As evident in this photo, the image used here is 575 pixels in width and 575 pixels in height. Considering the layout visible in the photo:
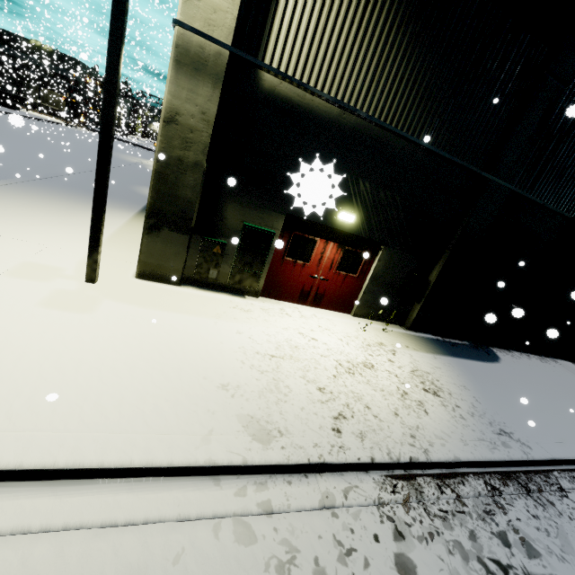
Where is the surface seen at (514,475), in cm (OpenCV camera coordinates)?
(387, 321, 491)

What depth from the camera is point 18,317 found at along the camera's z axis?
13.9 ft

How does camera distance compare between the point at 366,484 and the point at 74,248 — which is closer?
the point at 366,484

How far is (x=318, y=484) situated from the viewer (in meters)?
3.61

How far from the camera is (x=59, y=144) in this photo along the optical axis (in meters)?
24.6

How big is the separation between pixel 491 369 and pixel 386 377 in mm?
4680

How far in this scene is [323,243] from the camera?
7.69 m

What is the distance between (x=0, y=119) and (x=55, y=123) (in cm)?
1903

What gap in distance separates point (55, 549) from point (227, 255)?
18.2 feet

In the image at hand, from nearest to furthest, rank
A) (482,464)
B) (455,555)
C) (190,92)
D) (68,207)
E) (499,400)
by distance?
(455,555) < (482,464) < (190,92) < (499,400) < (68,207)

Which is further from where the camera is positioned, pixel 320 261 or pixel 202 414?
pixel 320 261

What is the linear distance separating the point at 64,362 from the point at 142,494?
205cm

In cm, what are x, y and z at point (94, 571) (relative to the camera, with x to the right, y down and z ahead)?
(-156, 231, 233)

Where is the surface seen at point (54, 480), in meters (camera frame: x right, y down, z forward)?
(-2.22, 1.83, 2.73)

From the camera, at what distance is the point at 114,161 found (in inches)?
1024

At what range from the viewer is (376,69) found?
20.3 ft

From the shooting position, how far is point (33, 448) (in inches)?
107

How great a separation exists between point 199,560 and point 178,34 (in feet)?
24.2

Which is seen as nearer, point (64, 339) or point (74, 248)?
point (64, 339)

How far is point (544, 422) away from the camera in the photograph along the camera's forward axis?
6.59 meters

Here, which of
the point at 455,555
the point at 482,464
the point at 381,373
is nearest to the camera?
the point at 455,555

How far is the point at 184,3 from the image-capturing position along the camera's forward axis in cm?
487

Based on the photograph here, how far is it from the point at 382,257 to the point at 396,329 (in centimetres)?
246
